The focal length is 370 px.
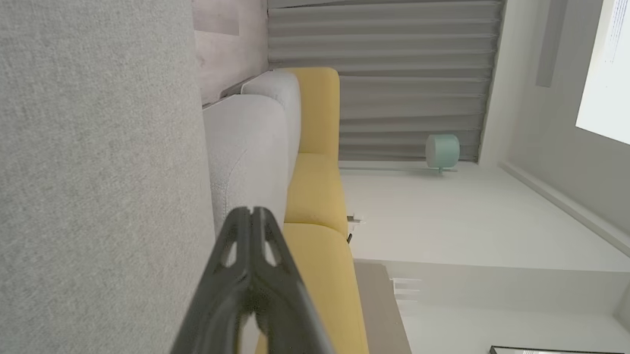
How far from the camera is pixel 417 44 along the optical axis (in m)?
3.59

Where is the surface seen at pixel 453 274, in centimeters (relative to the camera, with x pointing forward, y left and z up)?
(210.9, -72.7, -52.1)

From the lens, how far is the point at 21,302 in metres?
0.12

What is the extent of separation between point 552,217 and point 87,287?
3.08 metres

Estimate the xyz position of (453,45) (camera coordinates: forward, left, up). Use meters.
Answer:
(3.600, -1.219, 1.179)

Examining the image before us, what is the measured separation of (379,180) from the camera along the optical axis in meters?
3.38

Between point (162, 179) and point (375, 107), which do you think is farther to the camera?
point (375, 107)

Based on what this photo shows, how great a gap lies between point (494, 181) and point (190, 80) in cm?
349.6

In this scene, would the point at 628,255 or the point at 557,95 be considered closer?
the point at 628,255

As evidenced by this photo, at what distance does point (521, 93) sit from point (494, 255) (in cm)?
208.1

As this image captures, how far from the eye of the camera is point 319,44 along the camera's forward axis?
3.56m

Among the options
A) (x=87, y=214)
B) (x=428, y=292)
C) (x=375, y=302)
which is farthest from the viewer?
(x=428, y=292)

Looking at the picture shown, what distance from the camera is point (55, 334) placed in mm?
141

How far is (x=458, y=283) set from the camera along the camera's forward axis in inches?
83.91

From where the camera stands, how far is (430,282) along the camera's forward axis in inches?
83.76

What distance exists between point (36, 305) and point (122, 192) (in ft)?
0.26

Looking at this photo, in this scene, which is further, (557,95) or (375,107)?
(375,107)

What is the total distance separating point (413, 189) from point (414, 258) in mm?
1126

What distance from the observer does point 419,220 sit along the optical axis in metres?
2.61

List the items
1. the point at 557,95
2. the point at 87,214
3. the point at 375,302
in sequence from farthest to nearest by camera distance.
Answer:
the point at 557,95, the point at 375,302, the point at 87,214

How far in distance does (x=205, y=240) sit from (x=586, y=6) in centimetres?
354.3

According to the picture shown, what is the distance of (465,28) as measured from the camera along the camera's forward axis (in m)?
3.56

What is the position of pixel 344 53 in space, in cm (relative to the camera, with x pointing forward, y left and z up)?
(359.5, -26.5, 115.8)
